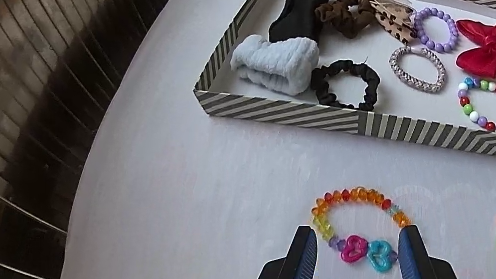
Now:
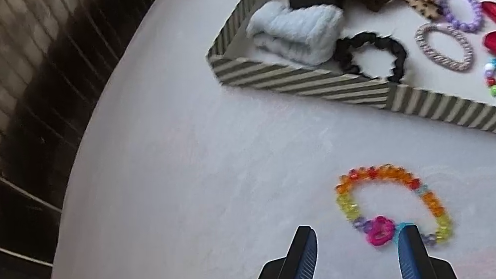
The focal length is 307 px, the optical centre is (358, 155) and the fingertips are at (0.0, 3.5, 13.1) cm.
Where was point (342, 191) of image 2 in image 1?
[318, 213]
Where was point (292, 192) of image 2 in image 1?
[274, 215]
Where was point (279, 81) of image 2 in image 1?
[260, 112]
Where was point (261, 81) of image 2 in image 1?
[244, 112]
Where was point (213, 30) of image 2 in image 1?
[199, 65]
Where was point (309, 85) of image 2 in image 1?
[287, 114]
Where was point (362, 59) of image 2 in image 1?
[338, 87]
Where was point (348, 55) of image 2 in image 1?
[324, 83]
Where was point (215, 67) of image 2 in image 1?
[201, 100]
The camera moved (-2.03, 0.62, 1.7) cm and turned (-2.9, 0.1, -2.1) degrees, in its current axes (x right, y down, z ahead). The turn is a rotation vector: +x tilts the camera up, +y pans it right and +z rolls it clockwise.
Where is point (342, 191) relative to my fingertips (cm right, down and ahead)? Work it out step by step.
Same point in image 1: (318, 213)
Lens distortion: small
Without the rotation = (318, 213) rotated by (2.9, -0.1, 2.1) degrees = (316, 196)
Shift in x = 316 - 342 = -26 px
Pixels from centre = 316 - 358 = -42 px
Depth = (focal length * move right - pixels from centre * move ahead) / shift = (307 * (-2.03) - (-42) * 1.7) / (-26) = (-623.21 - (-71.4)) / (-26) = -551.81 / (-26) = 21.2 cm
Right of the camera = (x - centre x) * depth / focal length = (342 - 358) * 21.2 / 307 = -1.1 cm
Down from the camera = (y - centre y) * depth / focal length = (191 - 155) * 21.2 / 307 = 2.5 cm
Offset = (right, down, depth) - fingertips = (-1.1, 2.5, 21.2) - (0.0, 3.5, 13.1) = (-1.1, -1.0, 8.1) cm
Between the fingers? no
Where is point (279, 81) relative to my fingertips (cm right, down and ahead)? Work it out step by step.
Same point in image 1: (260, 112)
Lens distortion: small
Without the rotation = (260, 112) rotated by (2.9, -0.1, 2.1) degrees = (260, 92)
Shift in x = 260 - 279 = -19 px
Pixels from centre = 260 - 358 = -98 px
Depth = (focal length * move right - pixels from centre * move ahead) / shift = (307 * (-2.03) - (-98) * 1.7) / (-19) = (-623.21 - (-166.6)) / (-19) = -456.61 / (-19) = 24.0 cm
Right of the camera ~ -6.5 cm
Down from the camera ~ -6.0 cm
Offset = (right, down, depth) - fingertips = (-6.5, -6.0, 24.0) - (0.0, 3.5, 13.1) = (-6.5, -9.5, 10.9) cm
Between the fingers? no
